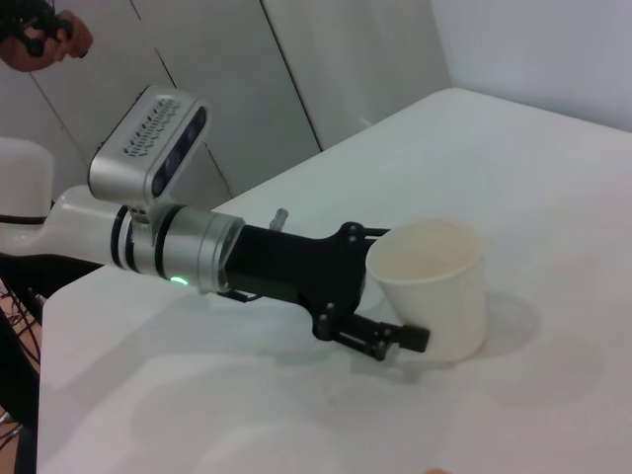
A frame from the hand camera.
Set the gripper width for the cup: how wide is it?
(a) 1.1 inches
(b) 2.4 inches
(c) 11.1 inches
(d) 5.2 inches
Answer:
b
Estimate the distance from the camera to the cup.
(a) 30.2 inches
(b) 57.9 inches
(c) 15.8 inches
Answer:
c
